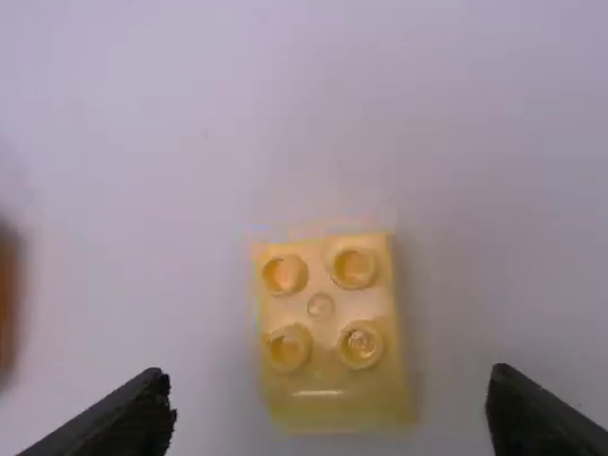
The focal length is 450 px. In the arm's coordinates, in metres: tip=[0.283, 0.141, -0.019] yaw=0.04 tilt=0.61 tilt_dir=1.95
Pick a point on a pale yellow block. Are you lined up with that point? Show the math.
Pale yellow block: at (327, 332)
Going straight down, the gripper lands at: (330, 391)
Error right in the image: about 0.000 m
Error up in the image: about 0.013 m
Image right, in the arm's axes = (cos(yaw), sin(yaw)) = (cos(0.04), sin(0.04)) = (0.999, 0.040)
Image up, in the arm's axes = (-sin(yaw), cos(yaw)) = (-0.040, 0.999)
Move = error right * image right + error up * image up = 0.000 * (0.999, 0.040) + 0.013 * (-0.040, 0.999) = (-0.001, 0.013) m
Goal = tip + move = (0.283, 0.141) + (-0.001, 0.013) = (0.282, 0.154) m
Distance to move = sqrt((-0.001)^2 + 0.013^2) = 0.013 m
Lined up (within 0.02 m)? 0.013 < 0.02, so yes
